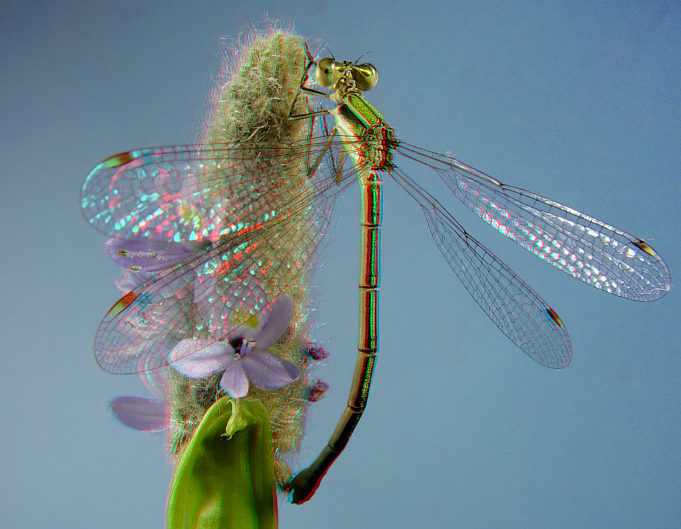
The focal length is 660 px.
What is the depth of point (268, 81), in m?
0.044
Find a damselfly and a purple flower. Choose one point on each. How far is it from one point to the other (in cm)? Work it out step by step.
Damselfly: pixel (331, 160), depth ≈ 4.7 cm
Purple flower: pixel (241, 354), depth ≈ 4.3 cm
Gap in the image plane ≈ 1.4 cm
Depth gap = 4.7 - 4.3 = 0.4 cm
Total distance = √(gap in the image plane² + depth gap²) = √(1.4² + 0.4²) = 1.5 cm
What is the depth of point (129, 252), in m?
0.044
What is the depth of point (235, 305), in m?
0.042
